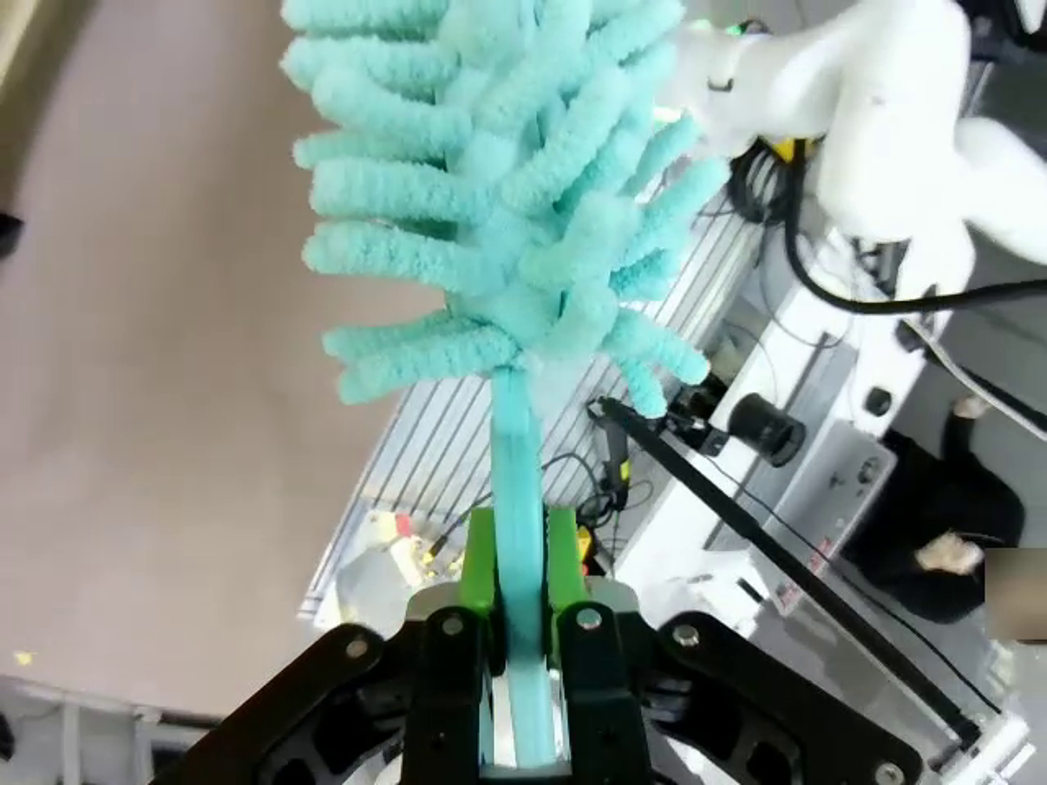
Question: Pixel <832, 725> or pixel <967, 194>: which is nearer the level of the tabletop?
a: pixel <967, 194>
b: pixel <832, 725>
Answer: a

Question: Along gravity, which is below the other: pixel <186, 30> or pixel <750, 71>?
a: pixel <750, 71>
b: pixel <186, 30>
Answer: b

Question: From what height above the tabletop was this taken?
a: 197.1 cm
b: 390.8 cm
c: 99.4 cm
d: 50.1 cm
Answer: d

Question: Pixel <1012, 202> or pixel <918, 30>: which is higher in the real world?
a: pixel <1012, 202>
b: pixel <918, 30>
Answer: a

